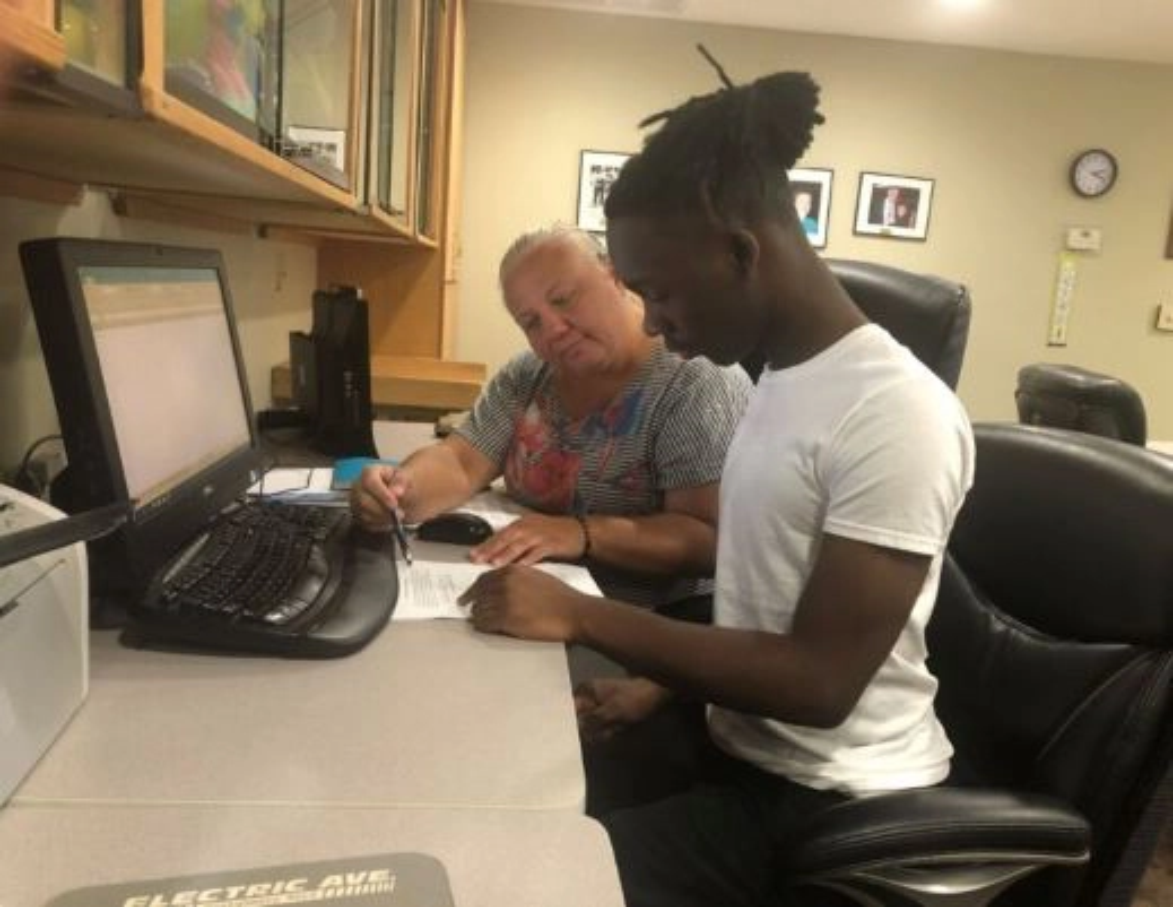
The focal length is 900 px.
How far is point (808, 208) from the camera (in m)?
4.105
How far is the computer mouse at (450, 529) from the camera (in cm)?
131.4
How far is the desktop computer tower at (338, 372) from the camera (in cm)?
188.1
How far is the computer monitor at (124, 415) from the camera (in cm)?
92.6
